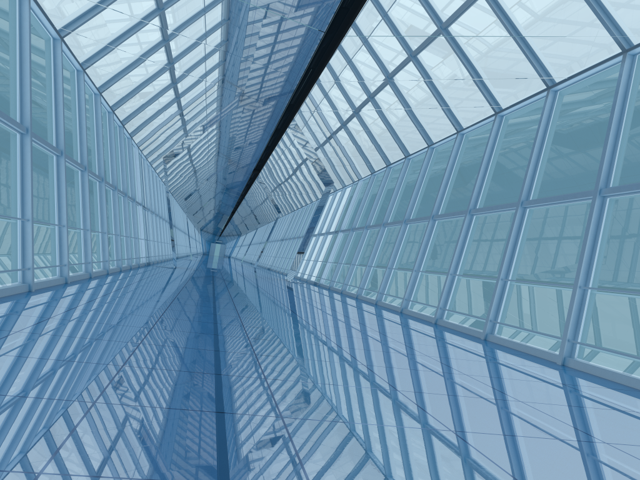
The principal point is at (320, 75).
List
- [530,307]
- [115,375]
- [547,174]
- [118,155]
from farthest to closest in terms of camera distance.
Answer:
[547,174], [530,307], [118,155], [115,375]

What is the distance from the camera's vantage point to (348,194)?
2337 cm

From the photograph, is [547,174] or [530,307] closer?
[530,307]

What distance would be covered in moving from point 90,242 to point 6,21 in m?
26.9

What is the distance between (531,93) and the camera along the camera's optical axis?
10376 mm

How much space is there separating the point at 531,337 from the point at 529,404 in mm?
34497

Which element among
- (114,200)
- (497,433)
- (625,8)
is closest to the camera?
(497,433)

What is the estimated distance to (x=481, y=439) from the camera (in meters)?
3.00

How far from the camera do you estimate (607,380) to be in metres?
5.77

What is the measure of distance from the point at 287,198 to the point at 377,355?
24.4 metres

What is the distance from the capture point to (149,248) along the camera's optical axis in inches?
833

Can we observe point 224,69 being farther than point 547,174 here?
No

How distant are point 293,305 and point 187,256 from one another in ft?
102

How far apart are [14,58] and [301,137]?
24808mm

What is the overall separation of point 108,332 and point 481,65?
20.4 feet

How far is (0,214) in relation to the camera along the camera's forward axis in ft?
75.3

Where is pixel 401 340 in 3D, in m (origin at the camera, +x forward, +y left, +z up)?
(7.06, -1.09, -3.54)

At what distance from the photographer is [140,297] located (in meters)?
8.38

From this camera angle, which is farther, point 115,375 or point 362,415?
point 115,375

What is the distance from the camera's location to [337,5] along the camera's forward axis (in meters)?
5.93

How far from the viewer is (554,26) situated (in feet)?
22.7

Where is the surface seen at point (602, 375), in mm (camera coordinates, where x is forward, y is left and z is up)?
(5925, -3160, -3368)

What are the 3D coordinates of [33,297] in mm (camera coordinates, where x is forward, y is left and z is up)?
(6845, 3707, -2873)
